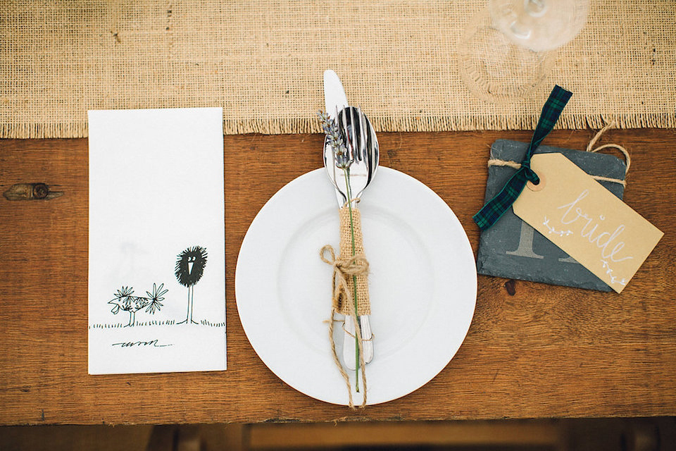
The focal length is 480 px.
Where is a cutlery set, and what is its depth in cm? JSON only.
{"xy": [347, 195], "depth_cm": 35.9}
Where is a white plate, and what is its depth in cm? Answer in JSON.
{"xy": [395, 280], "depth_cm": 37.3}
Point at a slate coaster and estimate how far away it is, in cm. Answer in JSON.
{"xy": [526, 241], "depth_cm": 37.8}
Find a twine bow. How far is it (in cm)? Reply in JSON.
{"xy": [346, 295], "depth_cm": 35.2}
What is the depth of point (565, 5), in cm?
33.4
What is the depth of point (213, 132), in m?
0.381
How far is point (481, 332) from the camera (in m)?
0.379
